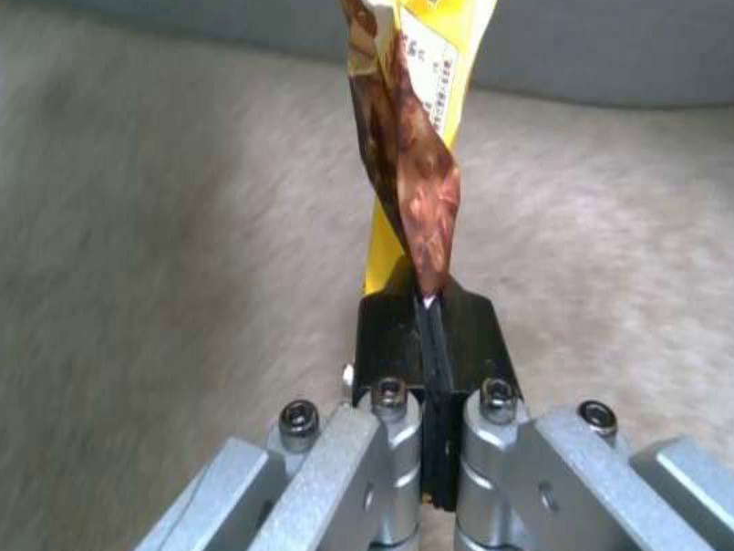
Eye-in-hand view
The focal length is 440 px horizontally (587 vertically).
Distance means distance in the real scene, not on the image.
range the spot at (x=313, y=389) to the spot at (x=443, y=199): 14.5 cm.
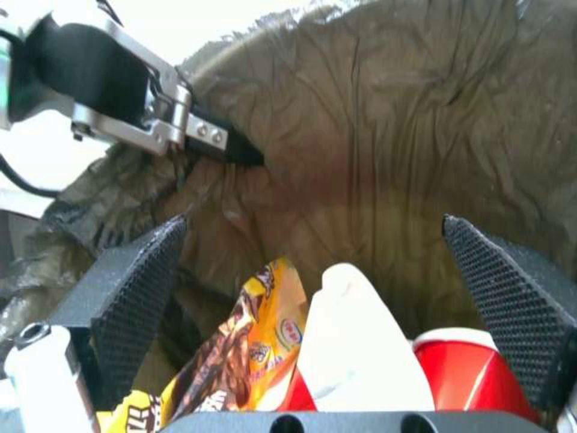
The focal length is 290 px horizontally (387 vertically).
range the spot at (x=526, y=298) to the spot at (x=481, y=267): 1.9 cm.
